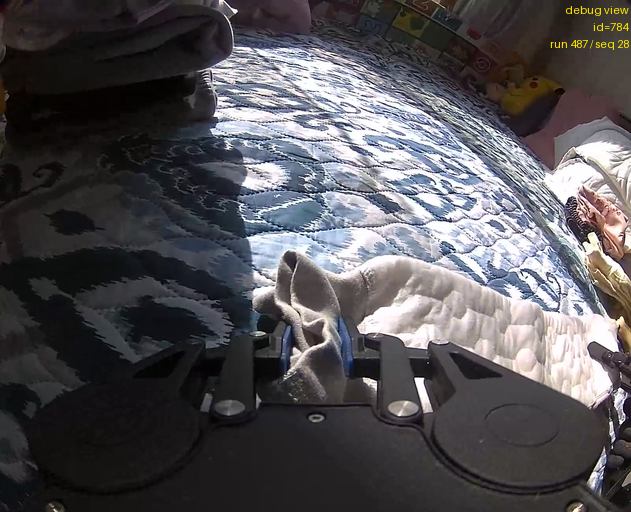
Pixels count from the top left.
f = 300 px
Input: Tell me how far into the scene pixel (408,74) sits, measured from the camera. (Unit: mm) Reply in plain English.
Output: By my estimate, pixel (408,74) is 962 mm from the camera.
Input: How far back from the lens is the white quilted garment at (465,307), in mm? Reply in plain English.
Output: By my estimate, the white quilted garment at (465,307) is 179 mm from the camera.
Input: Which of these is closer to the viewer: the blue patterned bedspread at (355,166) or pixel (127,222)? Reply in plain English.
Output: Weighing the blue patterned bedspread at (355,166) against pixel (127,222) for camera distance, the nearer is pixel (127,222).
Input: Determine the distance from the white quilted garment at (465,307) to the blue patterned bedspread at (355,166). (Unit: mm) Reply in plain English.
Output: The segment joining the white quilted garment at (465,307) and the blue patterned bedspread at (355,166) has a length of 191 mm.
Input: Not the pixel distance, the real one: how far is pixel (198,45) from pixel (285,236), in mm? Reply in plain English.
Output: Measured in 3D, the distance from pixel (198,45) to pixel (285,236) is 181 mm.
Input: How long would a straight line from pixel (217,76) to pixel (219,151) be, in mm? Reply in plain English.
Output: The straight-line distance between pixel (217,76) and pixel (219,151) is 222 mm.
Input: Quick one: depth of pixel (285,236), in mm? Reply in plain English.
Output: Pixel (285,236) lies at roughly 204 mm from the camera.
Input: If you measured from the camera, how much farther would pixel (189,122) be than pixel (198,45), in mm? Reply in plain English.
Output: The front-to-back separation from pixel (198,45) back to pixel (189,122) is 78 mm.
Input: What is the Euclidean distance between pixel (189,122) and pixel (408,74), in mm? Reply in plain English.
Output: Measured in 3D, the distance from pixel (189,122) to pixel (408,74) is 1028 mm.
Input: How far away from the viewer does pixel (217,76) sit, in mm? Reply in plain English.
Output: From where the picture was taken, pixel (217,76) is about 369 mm away.
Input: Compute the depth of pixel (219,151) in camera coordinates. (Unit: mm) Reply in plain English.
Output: Pixel (219,151) is at a depth of 246 mm.
